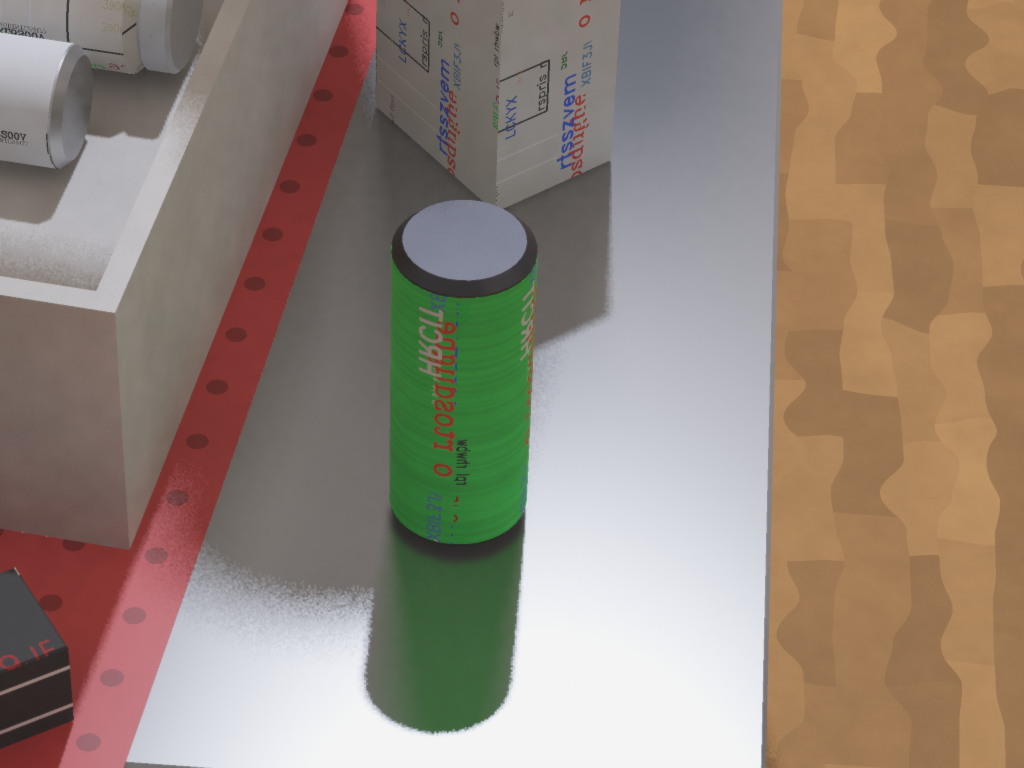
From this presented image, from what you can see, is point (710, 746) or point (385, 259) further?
point (385, 259)

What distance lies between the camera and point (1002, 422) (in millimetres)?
2615

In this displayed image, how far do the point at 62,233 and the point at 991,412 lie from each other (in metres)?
1.251

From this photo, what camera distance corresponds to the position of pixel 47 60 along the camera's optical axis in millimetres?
1496

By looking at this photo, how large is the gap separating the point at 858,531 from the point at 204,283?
1.173 m

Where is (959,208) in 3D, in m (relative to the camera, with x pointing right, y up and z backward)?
(0.347, 0.136, -2.793)

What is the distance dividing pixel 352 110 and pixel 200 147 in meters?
0.198

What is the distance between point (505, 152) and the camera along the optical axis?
1.500 meters

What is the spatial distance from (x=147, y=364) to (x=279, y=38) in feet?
0.662

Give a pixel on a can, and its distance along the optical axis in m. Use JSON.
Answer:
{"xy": [461, 371], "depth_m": 1.306}

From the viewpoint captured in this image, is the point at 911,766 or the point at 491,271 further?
the point at 911,766

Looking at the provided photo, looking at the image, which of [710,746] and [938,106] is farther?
[938,106]

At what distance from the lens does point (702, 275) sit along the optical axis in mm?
1493

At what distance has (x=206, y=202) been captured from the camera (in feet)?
4.603

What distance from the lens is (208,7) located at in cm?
161.4

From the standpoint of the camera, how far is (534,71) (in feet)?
4.859

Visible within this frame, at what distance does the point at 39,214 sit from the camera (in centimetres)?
150.5

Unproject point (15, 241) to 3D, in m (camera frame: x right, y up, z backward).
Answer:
(-0.206, 0.059, -1.491)
